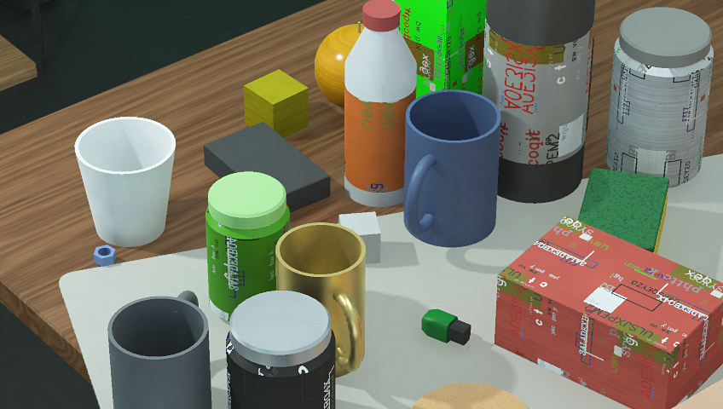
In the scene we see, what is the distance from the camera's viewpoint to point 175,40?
345.2 cm

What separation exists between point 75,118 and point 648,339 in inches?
23.95

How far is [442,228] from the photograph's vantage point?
1.888 m

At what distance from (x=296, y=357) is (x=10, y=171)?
449 mm

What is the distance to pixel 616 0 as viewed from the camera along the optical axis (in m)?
2.220

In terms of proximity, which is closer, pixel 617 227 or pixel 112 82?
pixel 617 227

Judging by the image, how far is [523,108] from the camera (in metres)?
1.895

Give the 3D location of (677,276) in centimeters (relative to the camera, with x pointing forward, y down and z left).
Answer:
(175.7, 5.4, -23.8)

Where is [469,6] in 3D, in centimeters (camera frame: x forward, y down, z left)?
(195.1, -16.6, -9.0)

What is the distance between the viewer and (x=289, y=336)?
1.650 meters

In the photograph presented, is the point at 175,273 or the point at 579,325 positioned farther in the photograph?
the point at 175,273

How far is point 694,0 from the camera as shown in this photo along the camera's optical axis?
7.286 feet

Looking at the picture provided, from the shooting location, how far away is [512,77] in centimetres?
188.2

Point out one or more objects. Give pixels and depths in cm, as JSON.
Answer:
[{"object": "mug", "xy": [451, 168], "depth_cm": 185.2}]

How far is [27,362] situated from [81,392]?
0.090m

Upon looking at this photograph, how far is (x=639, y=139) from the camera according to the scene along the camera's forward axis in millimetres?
1934

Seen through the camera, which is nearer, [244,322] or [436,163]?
[244,322]

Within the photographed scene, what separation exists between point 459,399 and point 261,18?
182.7cm
